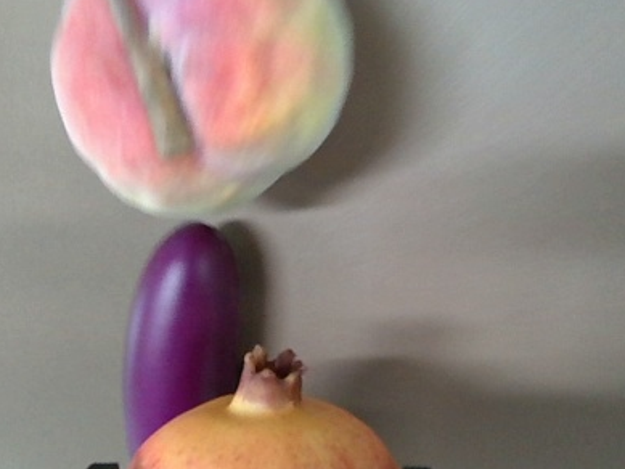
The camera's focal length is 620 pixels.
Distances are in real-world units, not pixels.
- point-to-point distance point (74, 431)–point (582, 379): 9 inches
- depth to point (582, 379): 7 inches
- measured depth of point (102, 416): 11 inches
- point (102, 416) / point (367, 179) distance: 6 inches
